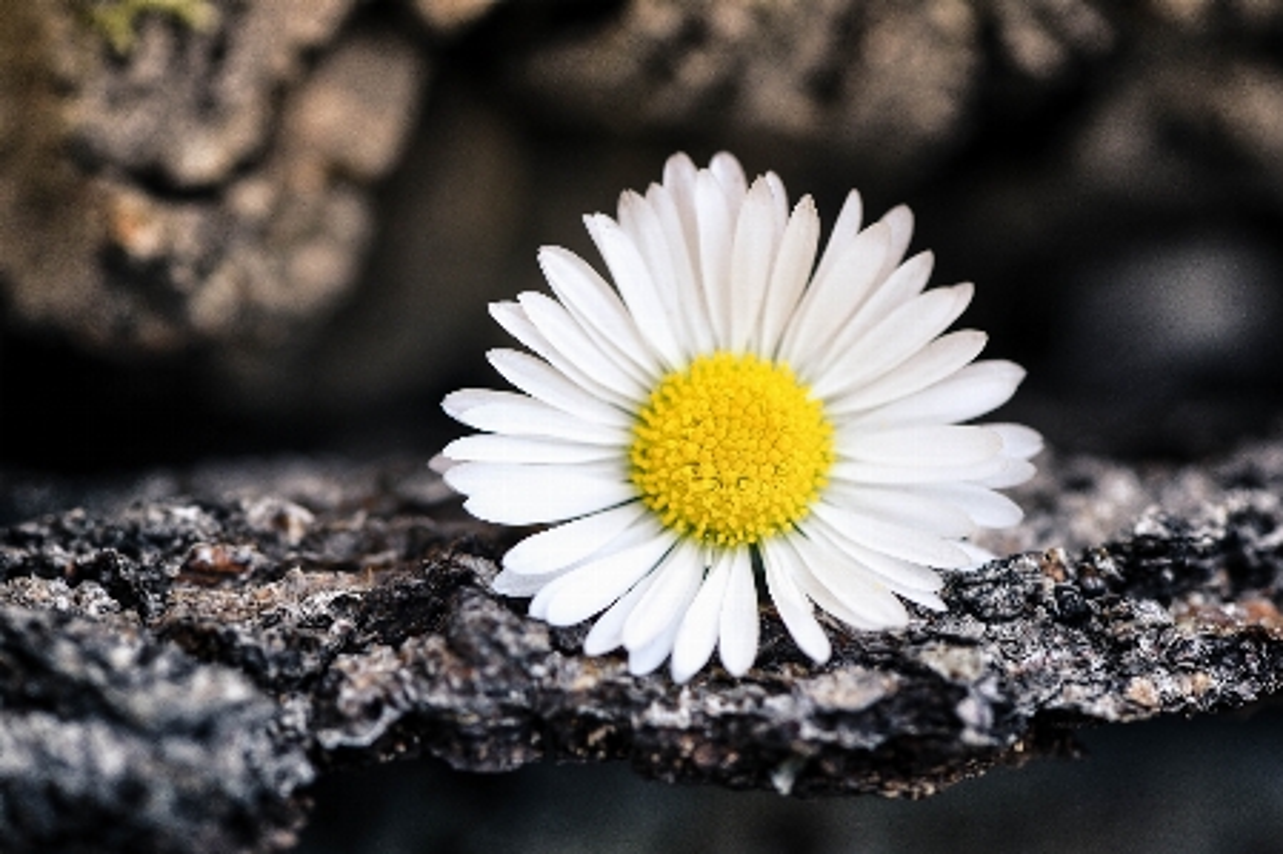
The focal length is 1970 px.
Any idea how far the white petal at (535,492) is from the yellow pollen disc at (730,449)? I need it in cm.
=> 0.8 cm
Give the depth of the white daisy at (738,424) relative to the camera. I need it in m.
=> 0.077 m
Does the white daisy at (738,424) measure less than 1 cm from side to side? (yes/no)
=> no
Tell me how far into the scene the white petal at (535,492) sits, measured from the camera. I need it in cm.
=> 7.7 cm
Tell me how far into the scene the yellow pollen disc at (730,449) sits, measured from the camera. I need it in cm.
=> 7.6 cm
